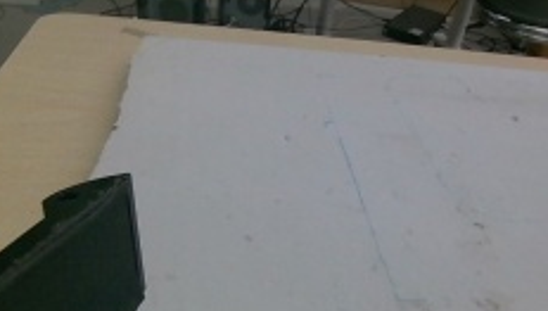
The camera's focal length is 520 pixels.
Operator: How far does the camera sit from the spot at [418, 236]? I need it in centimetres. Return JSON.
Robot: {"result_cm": 25.3}
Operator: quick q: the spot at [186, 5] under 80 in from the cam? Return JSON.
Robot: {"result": true}
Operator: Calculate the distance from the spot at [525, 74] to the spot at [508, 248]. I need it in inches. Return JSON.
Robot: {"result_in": 9.9}
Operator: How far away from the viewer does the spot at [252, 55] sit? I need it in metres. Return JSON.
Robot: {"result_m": 0.406}
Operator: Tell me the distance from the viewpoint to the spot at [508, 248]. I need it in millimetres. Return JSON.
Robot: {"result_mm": 251}
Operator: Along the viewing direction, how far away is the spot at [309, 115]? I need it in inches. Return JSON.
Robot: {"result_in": 13.4}
